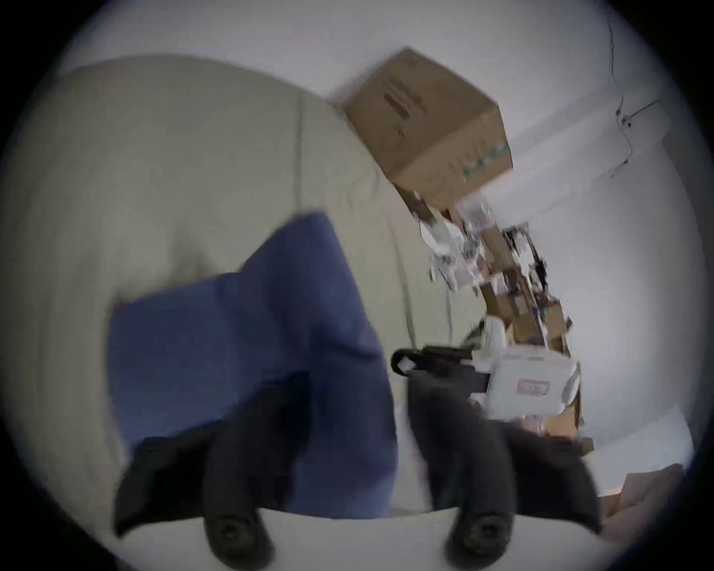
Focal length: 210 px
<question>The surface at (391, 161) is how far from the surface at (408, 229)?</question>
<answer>Around 29.8 centimeters, point to point.</answer>
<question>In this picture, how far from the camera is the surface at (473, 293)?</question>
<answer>Its depth is about 87.8 centimeters.</answer>
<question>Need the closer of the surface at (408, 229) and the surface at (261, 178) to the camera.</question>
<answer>The surface at (261, 178) is nearer the lens.</answer>
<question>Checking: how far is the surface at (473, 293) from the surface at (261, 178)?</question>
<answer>Around 92.8 centimeters.</answer>
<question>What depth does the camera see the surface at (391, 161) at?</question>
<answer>About 69.7 centimeters.</answer>
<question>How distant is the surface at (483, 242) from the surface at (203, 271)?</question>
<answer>Just about 174.4 centimeters.</answer>
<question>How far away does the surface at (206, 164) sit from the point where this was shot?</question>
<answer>Its depth is about 23.7 centimeters.</answer>
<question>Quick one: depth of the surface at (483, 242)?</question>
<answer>The camera is 145.2 centimeters from the surface at (483, 242).</answer>
